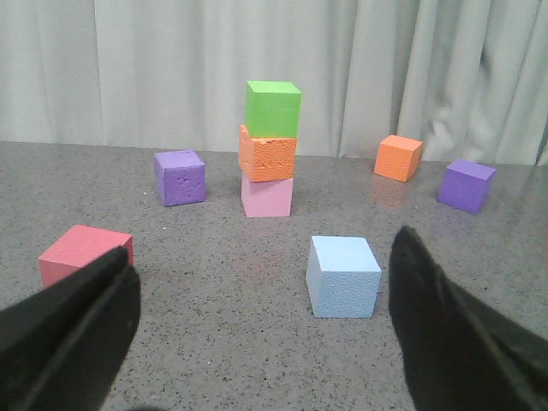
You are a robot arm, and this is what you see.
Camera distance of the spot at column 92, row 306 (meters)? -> Maybe 0.083 meters.
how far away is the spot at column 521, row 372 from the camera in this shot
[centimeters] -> About 6.7 centimeters from the camera.
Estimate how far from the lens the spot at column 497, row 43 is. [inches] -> About 30.2 inches from the camera.
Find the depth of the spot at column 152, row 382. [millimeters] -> It's 345 millimeters away.
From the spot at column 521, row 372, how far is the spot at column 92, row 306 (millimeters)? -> About 77 millimeters, straight-line.
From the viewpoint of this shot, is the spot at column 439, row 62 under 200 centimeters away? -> yes
